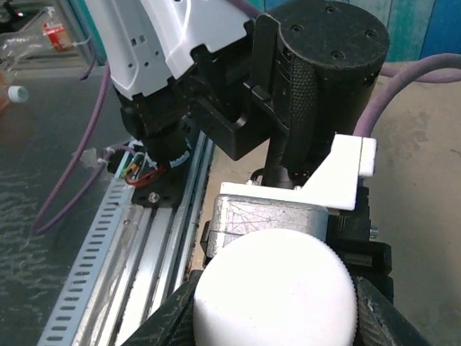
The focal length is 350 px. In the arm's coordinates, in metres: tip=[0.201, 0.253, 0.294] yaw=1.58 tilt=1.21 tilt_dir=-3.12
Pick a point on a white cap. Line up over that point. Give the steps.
White cap: at (274, 311)
Spot straight below the gripper: (276, 298)
Error right in the picture: about 0.001 m
Error up in the picture: about -0.008 m
Picture right, in the arm's axes = (cos(yaw), sin(yaw)) = (cos(1.58), sin(1.58)) = (-0.009, 1.000)
Picture up, in the arm's axes = (-sin(yaw), cos(yaw)) = (-1.000, -0.009)
Move = error right * picture right + error up * picture up = 0.001 * (-0.009, 1.000) + (-0.008) * (-1.000, -0.009) = (0.008, 0.001) m
Goal = tip + move = (0.201, 0.253) + (0.008, 0.001) = (0.209, 0.254) m
Distance to move = sqrt(0.008^2 + 0.001^2) = 0.008 m
Already lined up (within 0.02 m)? 0.008 < 0.02, so yes
